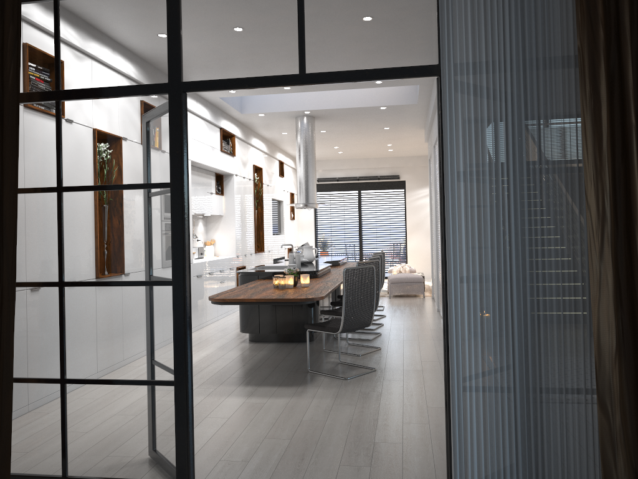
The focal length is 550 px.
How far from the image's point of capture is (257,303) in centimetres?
475

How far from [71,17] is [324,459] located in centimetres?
288

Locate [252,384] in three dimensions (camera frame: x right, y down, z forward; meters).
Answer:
(-0.59, 1.42, 4.94)

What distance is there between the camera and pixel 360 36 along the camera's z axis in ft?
9.04

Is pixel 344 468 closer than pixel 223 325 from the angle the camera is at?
Yes

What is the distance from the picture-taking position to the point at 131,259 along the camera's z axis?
2.93 metres

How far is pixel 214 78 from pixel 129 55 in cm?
49

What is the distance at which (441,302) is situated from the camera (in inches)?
331

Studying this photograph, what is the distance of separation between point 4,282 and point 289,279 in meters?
3.14

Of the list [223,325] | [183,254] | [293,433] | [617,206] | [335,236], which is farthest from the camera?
[335,236]

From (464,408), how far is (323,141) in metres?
10.2

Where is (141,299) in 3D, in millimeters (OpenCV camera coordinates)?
(-941, 391, 2923)

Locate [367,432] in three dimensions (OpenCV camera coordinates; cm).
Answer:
(32, 139, 370)

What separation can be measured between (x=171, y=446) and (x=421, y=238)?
12.7 m

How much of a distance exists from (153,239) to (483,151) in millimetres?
1714

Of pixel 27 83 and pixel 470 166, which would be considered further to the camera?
pixel 27 83

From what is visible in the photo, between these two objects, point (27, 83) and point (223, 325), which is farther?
point (223, 325)

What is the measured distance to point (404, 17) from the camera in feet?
8.94

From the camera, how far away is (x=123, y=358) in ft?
9.63

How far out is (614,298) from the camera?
7.21 ft

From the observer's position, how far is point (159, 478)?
9.51 feet

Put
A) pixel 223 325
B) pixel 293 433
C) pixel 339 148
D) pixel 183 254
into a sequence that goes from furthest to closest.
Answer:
1. pixel 339 148
2. pixel 223 325
3. pixel 293 433
4. pixel 183 254

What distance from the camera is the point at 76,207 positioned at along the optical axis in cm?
299
